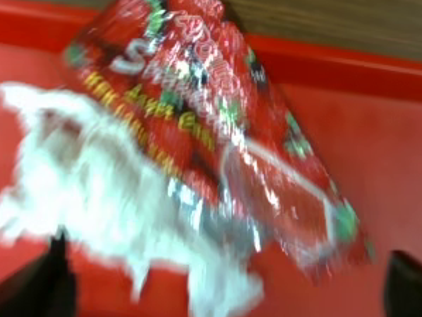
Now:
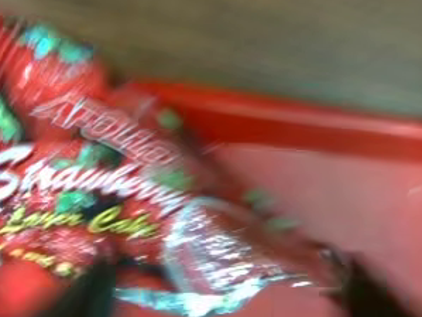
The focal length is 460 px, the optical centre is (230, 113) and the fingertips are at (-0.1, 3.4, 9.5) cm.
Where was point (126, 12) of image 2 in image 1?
[276, 0]
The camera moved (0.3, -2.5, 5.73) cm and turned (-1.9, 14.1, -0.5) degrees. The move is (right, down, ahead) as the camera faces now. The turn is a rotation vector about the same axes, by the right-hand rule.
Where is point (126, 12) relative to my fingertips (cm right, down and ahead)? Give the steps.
Match in image 1: (276, 0)
Lens distortion: small
With the camera's turn undone = (276, 0) rotated by (1.9, -14.1, 0.5) degrees = (163, -17)
Shift in x = 163 - 126 = 37 px
Pixels from centre = 163 - 230 = -67 px
Depth = (focal length * move right - pixels from centre * move ahead) / shift = (460 * 0.3 - (-67) * 5.73) / 37 = (138 - (-383.91)) / 37 = 521.91 / 37 = 14.1 cm
Right of the camera = (x - centre x) * depth / focal length = (126 - 230) * 14.1 / 460 = -3.2 cm
Down from the camera = (y - centre y) * depth / focal length = (12 - 113) * 14.1 / 460 = -3.1 cm
From the fingertips = (right, down, depth) - fingertips = (-3.2, -3.1, 14.1) - (-0.1, 3.4, 9.5) = (-3.1, -6.5, 4.6) cm
Is that point where the fingertips would close? no
